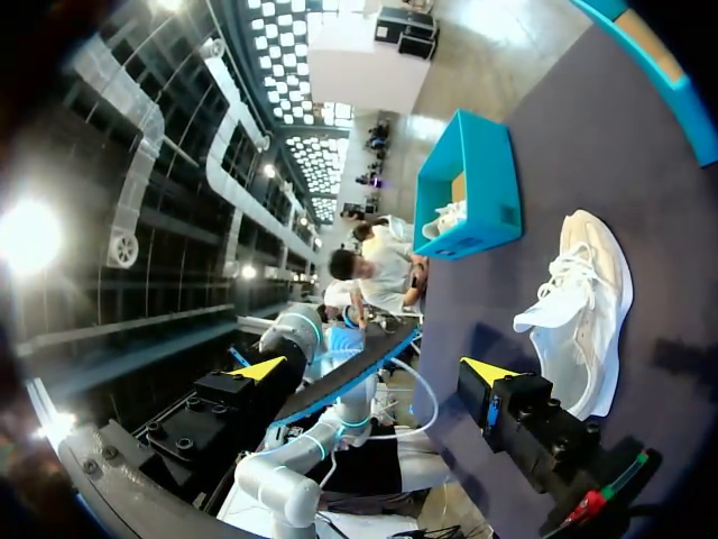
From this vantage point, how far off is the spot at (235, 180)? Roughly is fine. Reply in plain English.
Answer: The camera is 5.2 m from the spot at (235, 180).
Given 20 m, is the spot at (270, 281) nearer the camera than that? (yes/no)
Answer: yes
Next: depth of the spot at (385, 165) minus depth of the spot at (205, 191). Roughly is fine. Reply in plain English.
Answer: 2.3 m, approximately.
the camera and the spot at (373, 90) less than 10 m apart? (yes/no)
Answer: yes
